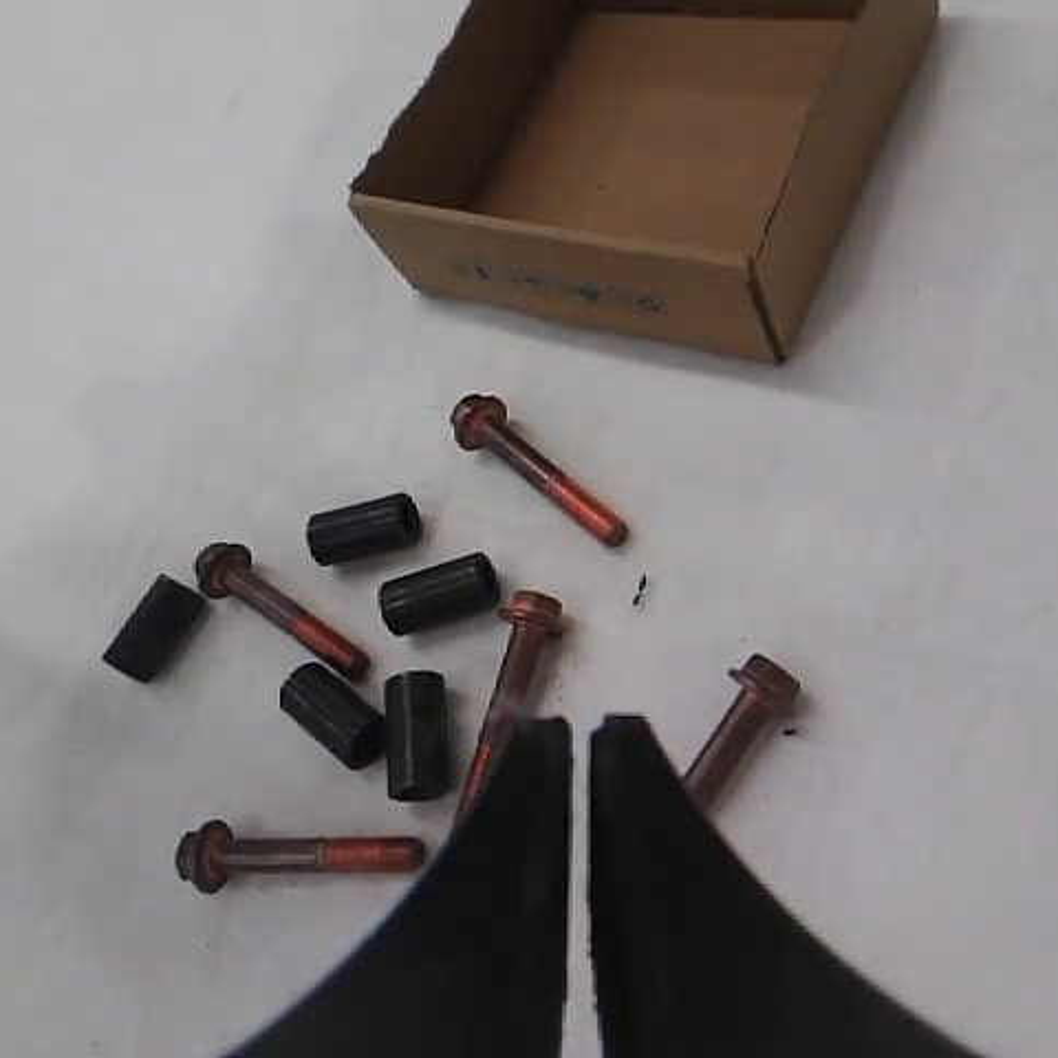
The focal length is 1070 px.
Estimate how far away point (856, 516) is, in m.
0.303
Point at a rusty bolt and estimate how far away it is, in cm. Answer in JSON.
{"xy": [534, 616], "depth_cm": 31.1}
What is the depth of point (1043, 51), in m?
0.352
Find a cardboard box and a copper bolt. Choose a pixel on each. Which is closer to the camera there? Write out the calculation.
Cardboard box: pixel (633, 166), depth ≈ 39.0 cm
Copper bolt: pixel (770, 693), depth ≈ 27.9 cm
Comparison: 27.9 < 39.0
Closer: copper bolt
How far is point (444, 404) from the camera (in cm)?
37.4
